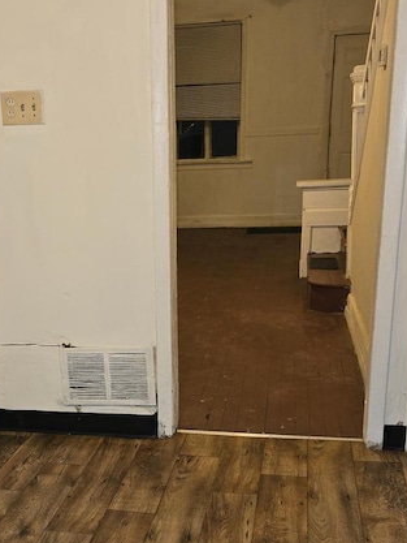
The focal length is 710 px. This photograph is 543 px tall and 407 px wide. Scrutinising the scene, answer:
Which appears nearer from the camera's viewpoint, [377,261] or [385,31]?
[377,261]

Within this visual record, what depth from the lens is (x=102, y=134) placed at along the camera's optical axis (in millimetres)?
2847

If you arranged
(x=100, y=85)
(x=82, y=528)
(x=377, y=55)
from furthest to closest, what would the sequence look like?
(x=377, y=55)
(x=100, y=85)
(x=82, y=528)

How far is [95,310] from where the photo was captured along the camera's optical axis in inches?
117

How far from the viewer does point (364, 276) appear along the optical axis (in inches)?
167

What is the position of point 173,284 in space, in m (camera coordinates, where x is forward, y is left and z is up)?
(2.94, 0.13, -0.06)

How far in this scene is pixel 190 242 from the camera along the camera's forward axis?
8.51 m

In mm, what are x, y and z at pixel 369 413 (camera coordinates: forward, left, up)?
(2903, -669, -577)

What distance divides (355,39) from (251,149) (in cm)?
166

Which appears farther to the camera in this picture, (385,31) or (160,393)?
(385,31)

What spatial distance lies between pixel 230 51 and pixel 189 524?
7718 mm

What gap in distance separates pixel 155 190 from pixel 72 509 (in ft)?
4.15

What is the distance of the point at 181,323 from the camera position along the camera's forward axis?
4.91 metres

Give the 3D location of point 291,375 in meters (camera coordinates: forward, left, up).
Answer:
(3.83, -0.47, -0.56)

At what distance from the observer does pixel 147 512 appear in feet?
7.72

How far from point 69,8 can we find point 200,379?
73.9 inches

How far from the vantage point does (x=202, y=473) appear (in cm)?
266

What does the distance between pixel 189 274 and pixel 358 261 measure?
2.27 metres

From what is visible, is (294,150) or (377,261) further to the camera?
(294,150)

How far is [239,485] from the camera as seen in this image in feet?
8.44

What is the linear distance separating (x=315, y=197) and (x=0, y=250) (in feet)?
12.1

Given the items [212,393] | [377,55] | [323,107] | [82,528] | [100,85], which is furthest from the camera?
[323,107]

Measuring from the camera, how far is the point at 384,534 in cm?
224
